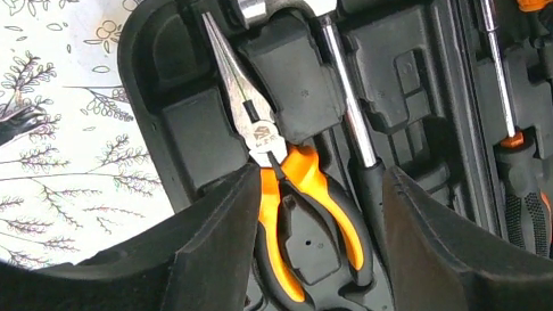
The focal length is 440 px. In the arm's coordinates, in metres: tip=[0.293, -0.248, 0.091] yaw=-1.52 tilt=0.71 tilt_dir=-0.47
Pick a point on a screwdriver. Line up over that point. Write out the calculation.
Screwdriver: at (528, 221)
Spot straight below the gripper: (271, 128)
Offset right in the picture ≈ 0.153 m
Offset up in the picture ≈ -0.073 m
Picture right, in the arm's axes = (cos(yaw), sin(yaw)) = (cos(-1.52), sin(-1.52)) = (0.051, -0.999)
Picture up, in the arm's axes = (-sin(yaw), cos(yaw)) = (0.999, 0.051)
Move = offset right · picture right + offset up · picture up = 0.153 · (0.051, -0.999) + (-0.073) · (0.999, 0.051) = (-0.065, -0.157) m
New position = tip + move = (0.293, -0.248) + (-0.065, -0.157) = (0.228, -0.405) m
Length of the move = √((-0.065)² + (-0.157)²) = 0.170 m
Lined up before the move (within 0.02 m)? 0.170 ≥ 0.02, so no
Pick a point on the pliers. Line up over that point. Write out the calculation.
Pliers: at (296, 163)
Spot straight below the gripper: (271, 128)
Offset right in the picture ≈ 0.011 m
Offset up in the picture ≈ -0.018 m
Picture right, in the arm's axes = (cos(yaw), sin(yaw)) = (cos(-1.52), sin(-1.52)) = (0.051, -0.999)
Picture up, in the arm's axes = (-sin(yaw), cos(yaw)) = (0.999, 0.051)
Move = offset right · picture right + offset up · picture up = 0.011 · (0.051, -0.999) + (-0.018) · (0.999, 0.051) = (-0.017, -0.012) m
New position = tip + move = (0.293, -0.248) + (-0.017, -0.012) = (0.276, -0.260) m
Length of the move = √((-0.017)² + (-0.012)²) = 0.021 m
Lined up before the move (within 0.02 m)? 0.021 ≥ 0.02, so no
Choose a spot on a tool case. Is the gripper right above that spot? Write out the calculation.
Tool case: at (420, 62)
Spot straight below the gripper: (271, 128)
Offset right in the picture ≈ 0.075 m
Offset up in the picture ≈ 0.026 m
Picture right, in the arm's axes = (cos(yaw), sin(yaw)) = (cos(-1.52), sin(-1.52)) = (0.051, -0.999)
Picture up, in the arm's axes = (-sin(yaw), cos(yaw)) = (0.999, 0.051)
Move = offset right · picture right + offset up · picture up = 0.075 · (0.051, -0.999) + 0.026 · (0.999, 0.051) = (0.030, -0.074) m
New position = tip + move = (0.293, -0.248) + (0.030, -0.074) = (0.323, -0.322) m
Length of the move = √(0.030² + (-0.074)²) = 0.080 m
Lined up (within 0.02 m)? 0.080 ≥ 0.02, so no
